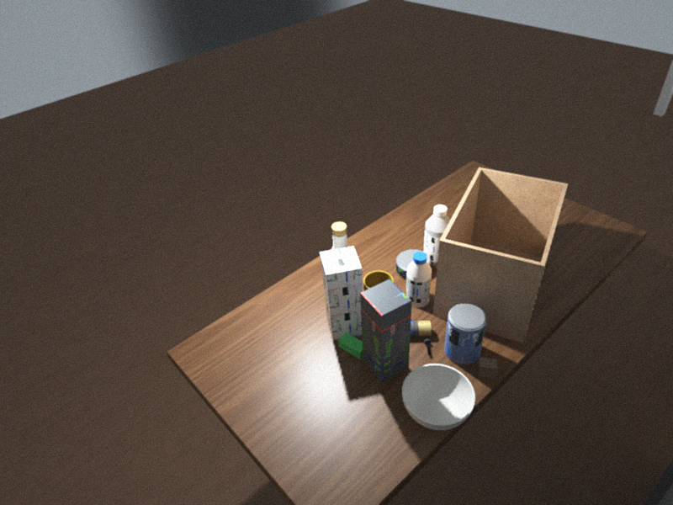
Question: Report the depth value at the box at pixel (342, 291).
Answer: The scene depth at the box at pixel (342, 291) is 102.5 centimetres.

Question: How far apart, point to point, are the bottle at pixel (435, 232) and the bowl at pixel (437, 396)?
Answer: As the crow flies, the bottle at pixel (435, 232) to the bowl at pixel (437, 396) is 40.0 centimetres.

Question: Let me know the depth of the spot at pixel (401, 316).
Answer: The image puts the spot at pixel (401, 316) at a depth of 92.8 centimetres.

